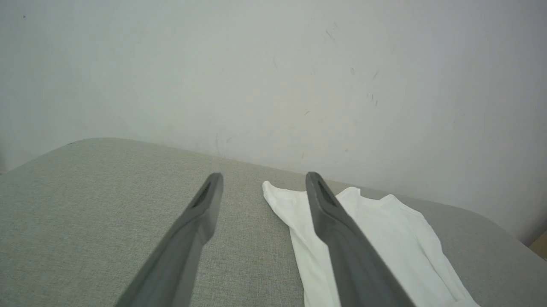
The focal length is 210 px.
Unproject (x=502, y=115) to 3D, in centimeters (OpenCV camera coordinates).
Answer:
(67.8, -9.6, 58.7)

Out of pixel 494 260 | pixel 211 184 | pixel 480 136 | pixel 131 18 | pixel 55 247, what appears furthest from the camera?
pixel 480 136

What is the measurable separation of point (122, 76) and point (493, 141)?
43.02 inches

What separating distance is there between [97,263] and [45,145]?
685mm

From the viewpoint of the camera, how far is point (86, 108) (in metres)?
0.57

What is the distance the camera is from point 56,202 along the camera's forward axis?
0.26 meters

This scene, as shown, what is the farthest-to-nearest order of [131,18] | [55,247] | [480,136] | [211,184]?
[480,136] → [131,18] → [55,247] → [211,184]

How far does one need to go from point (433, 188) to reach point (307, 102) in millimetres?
532

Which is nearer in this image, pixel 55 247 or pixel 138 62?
pixel 55 247

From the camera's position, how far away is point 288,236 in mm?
284

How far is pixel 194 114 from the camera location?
1.919 feet

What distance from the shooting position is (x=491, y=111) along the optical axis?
0.58 m

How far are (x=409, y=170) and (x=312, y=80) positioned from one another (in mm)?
430

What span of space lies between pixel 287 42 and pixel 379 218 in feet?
1.44

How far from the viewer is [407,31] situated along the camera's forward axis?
50.2 cm

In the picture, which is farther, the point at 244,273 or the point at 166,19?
the point at 166,19

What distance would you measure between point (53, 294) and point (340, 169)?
0.64 metres

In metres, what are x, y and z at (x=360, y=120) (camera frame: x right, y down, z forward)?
(0.250, -0.077, 0.595)

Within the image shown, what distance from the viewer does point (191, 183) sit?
353 mm

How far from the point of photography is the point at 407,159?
25.53 inches

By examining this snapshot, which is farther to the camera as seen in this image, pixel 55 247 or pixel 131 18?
pixel 131 18

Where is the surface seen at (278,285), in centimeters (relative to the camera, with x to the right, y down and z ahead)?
(0.7, 14.6, 22.0)

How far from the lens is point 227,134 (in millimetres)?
610
